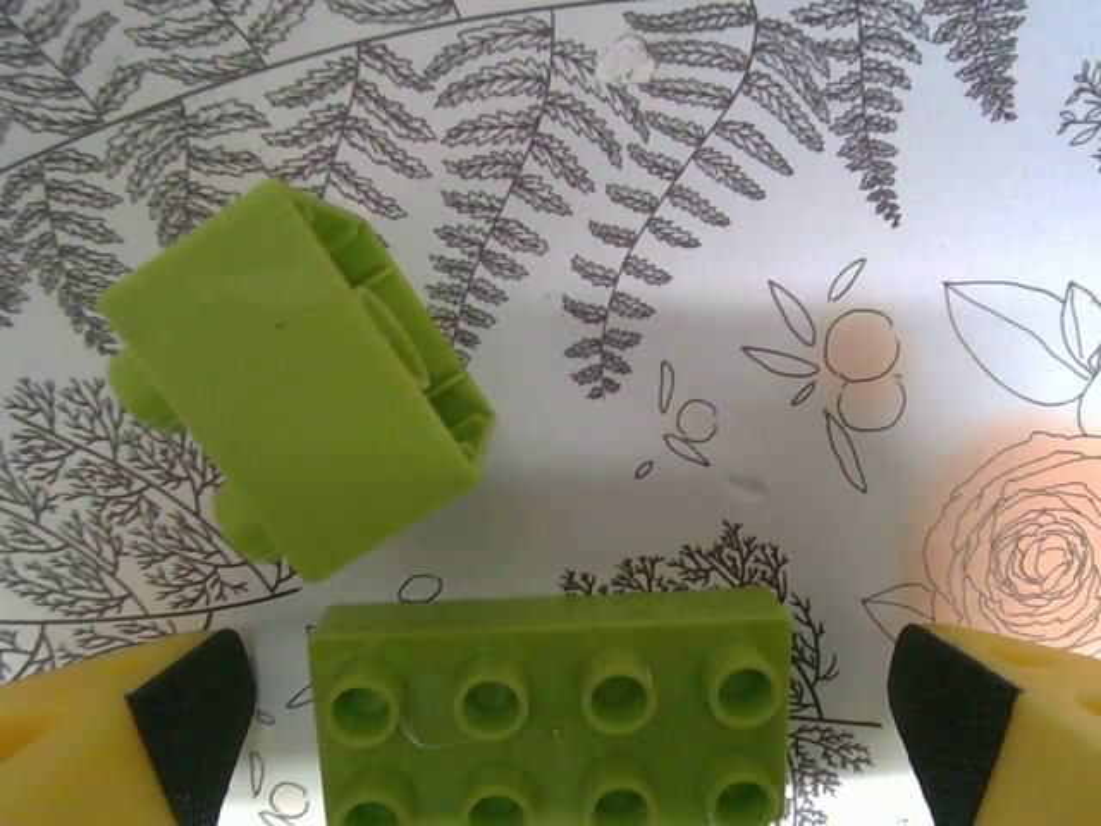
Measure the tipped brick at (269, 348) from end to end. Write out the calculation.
Actual size ≈ 3.1 cm
Opposite edges: (192, 233), (393, 534)
Apparent size = √((393 − 192)² + (534 − 233)²) = 362 px
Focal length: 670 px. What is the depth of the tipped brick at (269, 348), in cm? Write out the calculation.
Depth = focal length × actual size ÷ apparent size = 670 × 3.1 ÷ 362 = 5.7 cm
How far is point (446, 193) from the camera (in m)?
0.09
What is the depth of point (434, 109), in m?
0.08
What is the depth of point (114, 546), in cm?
9.2
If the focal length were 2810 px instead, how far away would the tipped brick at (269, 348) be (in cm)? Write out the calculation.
Depth = focal length × actual size ÷ apparent size = 2810 × 3.1 ÷ 362 = 24.1 cm
